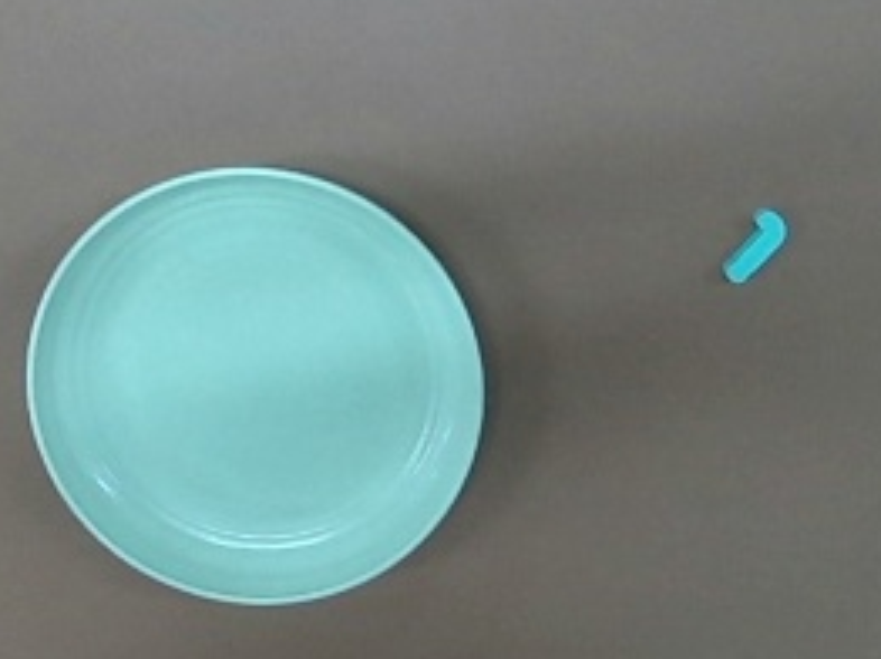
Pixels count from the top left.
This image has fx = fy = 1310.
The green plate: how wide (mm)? Roughly 197 millimeters.
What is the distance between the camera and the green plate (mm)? Roughly 578 millimeters.
